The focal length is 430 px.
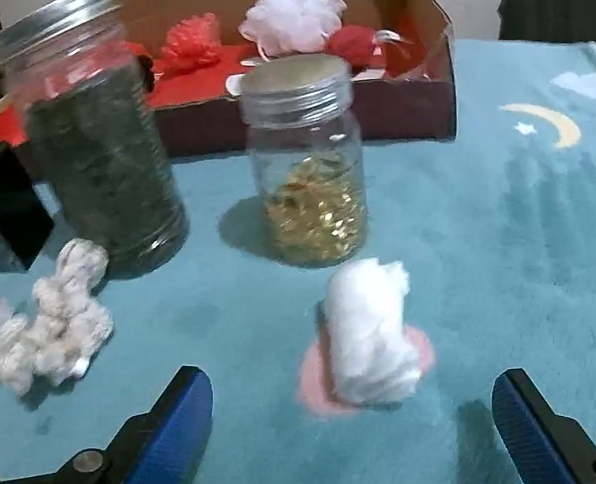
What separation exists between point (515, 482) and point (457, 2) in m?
1.35

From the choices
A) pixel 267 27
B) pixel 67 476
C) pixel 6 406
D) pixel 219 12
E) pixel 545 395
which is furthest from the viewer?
pixel 219 12

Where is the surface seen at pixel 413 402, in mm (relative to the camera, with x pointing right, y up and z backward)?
(36, -51, -126)

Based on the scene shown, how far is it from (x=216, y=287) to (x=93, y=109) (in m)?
0.09

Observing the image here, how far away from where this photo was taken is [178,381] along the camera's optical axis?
0.11 metres

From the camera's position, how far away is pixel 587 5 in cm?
60.0

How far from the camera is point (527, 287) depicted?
5.91 inches

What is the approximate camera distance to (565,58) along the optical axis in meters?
0.34

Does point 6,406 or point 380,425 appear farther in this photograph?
point 6,406

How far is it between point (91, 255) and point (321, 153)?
108 millimetres

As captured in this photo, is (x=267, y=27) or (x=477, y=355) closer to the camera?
(x=477, y=355)

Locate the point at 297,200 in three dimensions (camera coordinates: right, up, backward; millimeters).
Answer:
(0, 16, -160)

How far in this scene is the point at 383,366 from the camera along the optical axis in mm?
114

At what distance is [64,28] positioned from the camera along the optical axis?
0.400 feet

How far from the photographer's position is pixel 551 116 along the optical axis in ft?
0.82

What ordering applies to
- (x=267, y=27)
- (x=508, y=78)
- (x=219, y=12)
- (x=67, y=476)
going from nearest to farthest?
1. (x=67, y=476)
2. (x=508, y=78)
3. (x=267, y=27)
4. (x=219, y=12)

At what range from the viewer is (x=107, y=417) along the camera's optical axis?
139mm

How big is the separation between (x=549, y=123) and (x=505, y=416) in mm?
225

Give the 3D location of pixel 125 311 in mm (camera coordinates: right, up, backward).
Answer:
(-78, -30, -178)

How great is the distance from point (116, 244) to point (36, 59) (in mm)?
90

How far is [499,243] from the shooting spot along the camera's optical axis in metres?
0.17

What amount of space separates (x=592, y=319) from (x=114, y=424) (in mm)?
183

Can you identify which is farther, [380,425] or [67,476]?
[380,425]
